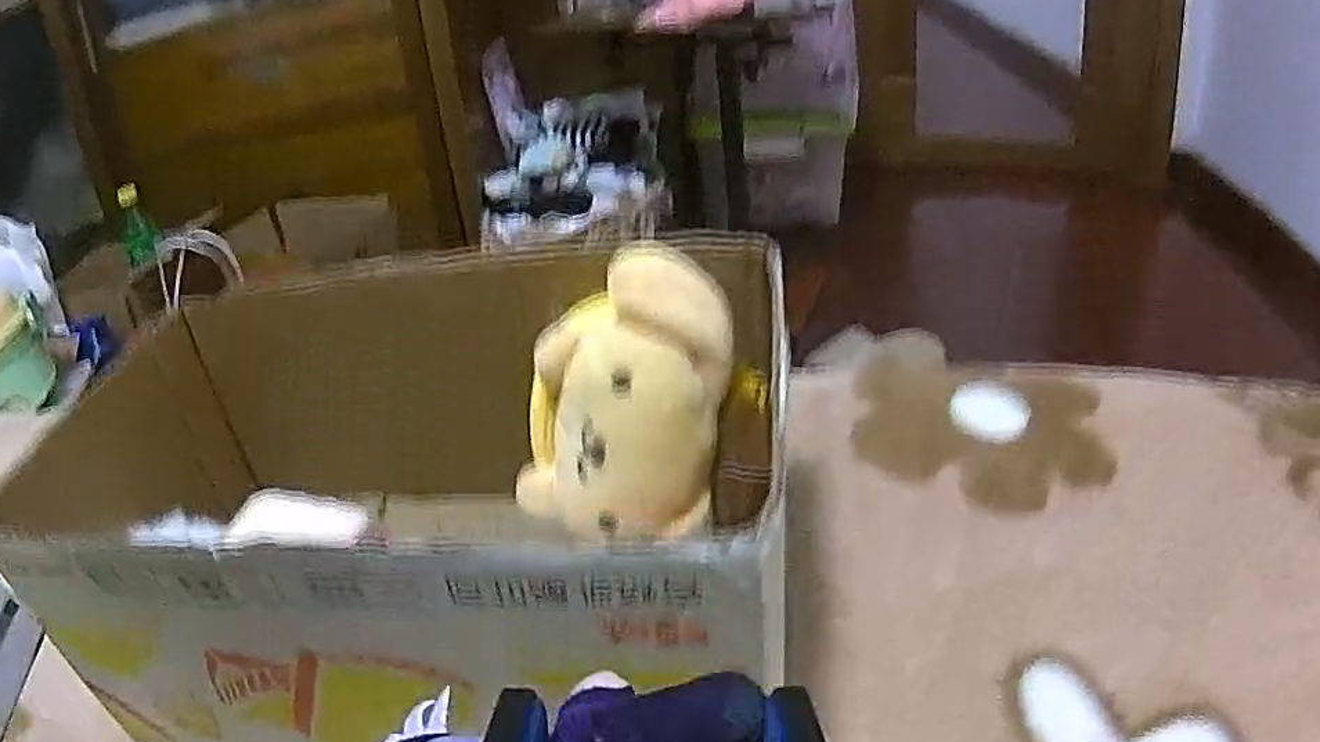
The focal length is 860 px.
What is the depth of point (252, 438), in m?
0.35
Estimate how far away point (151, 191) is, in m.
1.36
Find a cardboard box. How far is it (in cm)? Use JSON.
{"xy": [360, 379], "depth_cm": 32.5}
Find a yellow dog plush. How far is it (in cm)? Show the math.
Pixel: (637, 373)
Endpoints: (534, 379), (723, 403)
Apparent size = sqrt((723 - 534)^2 + (403 - 379)^2) = 191 px
Real size ≈ 6.3 cm
Distance from the camera = focal length * real size / apparent size = 860 * 6.3 / 191 = 28.4 cm
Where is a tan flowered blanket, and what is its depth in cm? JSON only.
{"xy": [1281, 661], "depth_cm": 23.4}
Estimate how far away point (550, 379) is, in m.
0.28
